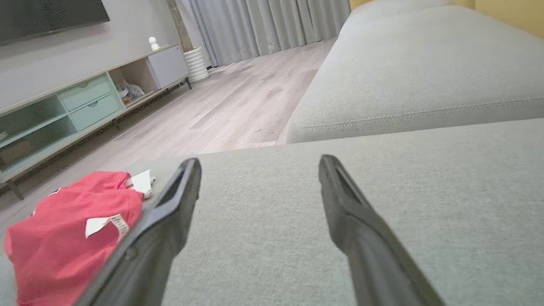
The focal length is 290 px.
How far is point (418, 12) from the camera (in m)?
1.198
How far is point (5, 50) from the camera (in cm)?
193.4
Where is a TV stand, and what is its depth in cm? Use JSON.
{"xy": [55, 126], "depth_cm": 205.2}
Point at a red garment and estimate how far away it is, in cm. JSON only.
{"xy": [66, 238], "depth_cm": 29.5}
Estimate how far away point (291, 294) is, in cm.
21.1
